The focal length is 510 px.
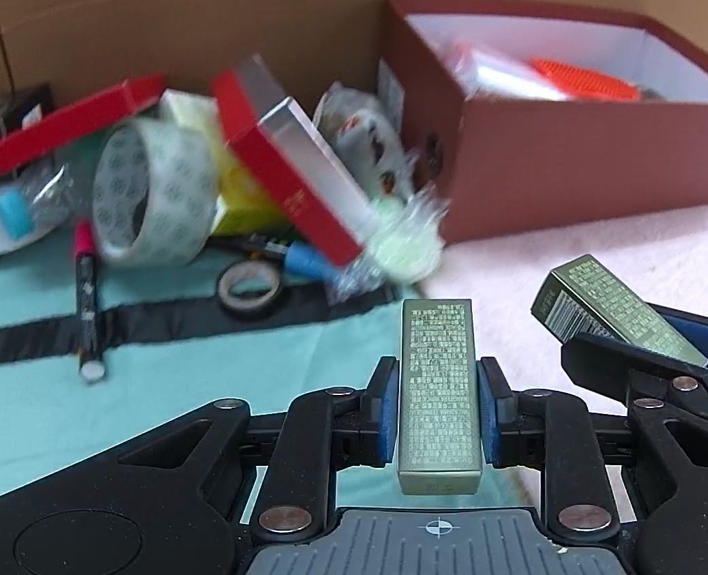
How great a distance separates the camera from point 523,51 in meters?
0.397

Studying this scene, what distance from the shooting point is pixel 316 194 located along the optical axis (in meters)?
0.251

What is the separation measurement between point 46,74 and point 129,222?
0.493ft

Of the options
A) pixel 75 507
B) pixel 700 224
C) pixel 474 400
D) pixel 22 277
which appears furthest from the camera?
pixel 700 224

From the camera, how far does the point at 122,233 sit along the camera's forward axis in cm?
30.1

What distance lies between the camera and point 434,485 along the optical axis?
113 millimetres

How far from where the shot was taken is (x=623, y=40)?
400 mm

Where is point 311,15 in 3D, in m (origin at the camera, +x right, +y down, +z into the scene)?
(-0.039, -0.204, 0.347)

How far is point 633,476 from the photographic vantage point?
0.264 ft

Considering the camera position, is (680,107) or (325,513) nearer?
(325,513)

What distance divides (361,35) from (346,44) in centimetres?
1.4

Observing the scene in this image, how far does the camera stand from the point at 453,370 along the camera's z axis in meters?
0.130

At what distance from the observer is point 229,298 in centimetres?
27.8

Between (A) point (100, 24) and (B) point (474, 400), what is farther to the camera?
(A) point (100, 24)

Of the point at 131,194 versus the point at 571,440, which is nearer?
the point at 571,440

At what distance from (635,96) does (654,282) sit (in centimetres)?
18.8

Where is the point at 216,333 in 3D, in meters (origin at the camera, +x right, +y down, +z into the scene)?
(-0.076, 0.026, 0.273)

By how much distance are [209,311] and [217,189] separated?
0.069m

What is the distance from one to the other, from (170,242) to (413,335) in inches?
7.00

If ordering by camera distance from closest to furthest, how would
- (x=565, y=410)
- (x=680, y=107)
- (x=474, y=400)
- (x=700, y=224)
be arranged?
(x=565, y=410), (x=474, y=400), (x=680, y=107), (x=700, y=224)

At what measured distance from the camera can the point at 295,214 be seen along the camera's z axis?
25.3 cm

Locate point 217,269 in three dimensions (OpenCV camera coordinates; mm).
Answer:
(-84, -10, 304)

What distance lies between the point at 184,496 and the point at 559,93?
14.61 inches
